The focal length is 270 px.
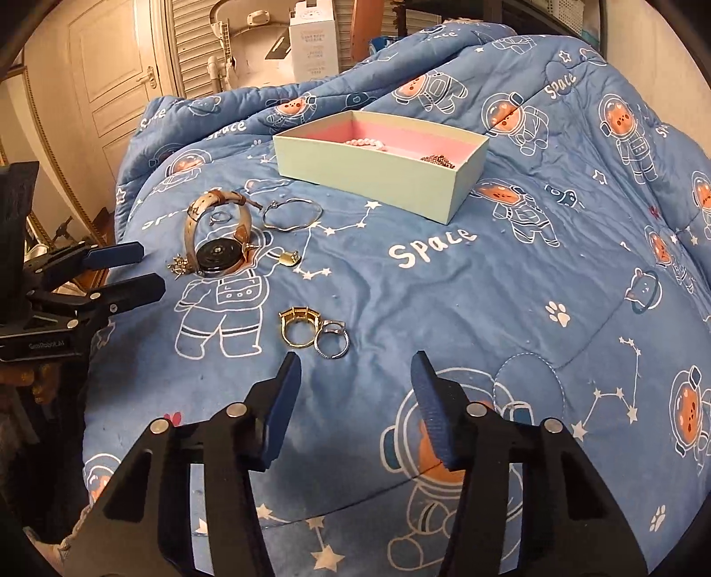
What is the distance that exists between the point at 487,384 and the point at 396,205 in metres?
0.160

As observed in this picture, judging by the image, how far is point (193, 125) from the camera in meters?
0.329

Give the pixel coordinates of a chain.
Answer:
(438, 160)

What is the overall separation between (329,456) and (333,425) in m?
0.014

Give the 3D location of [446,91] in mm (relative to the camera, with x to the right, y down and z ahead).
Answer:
(129, -275, 297)

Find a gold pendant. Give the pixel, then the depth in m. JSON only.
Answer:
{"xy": [289, 258], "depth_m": 0.187}

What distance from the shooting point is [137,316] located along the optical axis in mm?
146

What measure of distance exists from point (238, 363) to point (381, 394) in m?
0.074

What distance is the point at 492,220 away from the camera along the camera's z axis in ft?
0.694

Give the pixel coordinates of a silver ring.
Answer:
(332, 339)

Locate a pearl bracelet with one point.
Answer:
(366, 143)

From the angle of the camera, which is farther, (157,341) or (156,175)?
(156,175)

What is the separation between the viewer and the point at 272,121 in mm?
365

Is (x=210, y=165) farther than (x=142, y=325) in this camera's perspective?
Yes

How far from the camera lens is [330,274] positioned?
0.175 m

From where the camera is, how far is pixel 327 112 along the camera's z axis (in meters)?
0.377

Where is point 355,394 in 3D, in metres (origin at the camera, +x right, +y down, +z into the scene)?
(0.000, 0.051, 0.122)

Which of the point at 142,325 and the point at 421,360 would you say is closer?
the point at 421,360

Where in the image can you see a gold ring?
(298, 328)

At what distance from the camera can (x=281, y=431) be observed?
3.10 inches

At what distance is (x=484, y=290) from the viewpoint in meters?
0.162

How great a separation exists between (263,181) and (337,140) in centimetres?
13.1

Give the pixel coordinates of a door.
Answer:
(116, 75)
